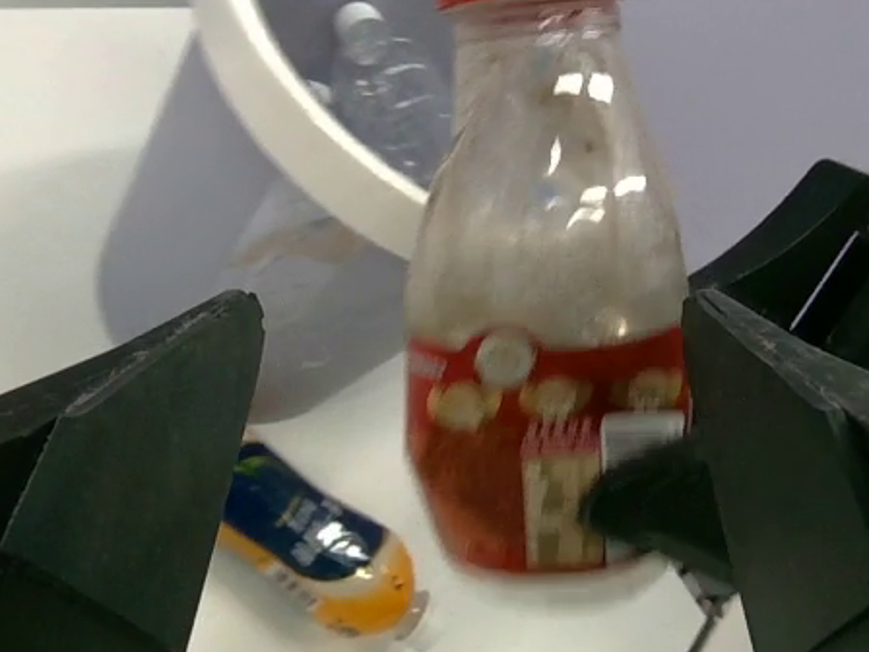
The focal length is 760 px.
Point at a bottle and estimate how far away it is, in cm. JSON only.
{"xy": [546, 280], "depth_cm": 15.5}
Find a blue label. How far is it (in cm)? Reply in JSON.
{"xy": [322, 540], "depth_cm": 42.4}
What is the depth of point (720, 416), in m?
0.126
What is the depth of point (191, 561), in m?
0.118
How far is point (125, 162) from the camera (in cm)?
54.3
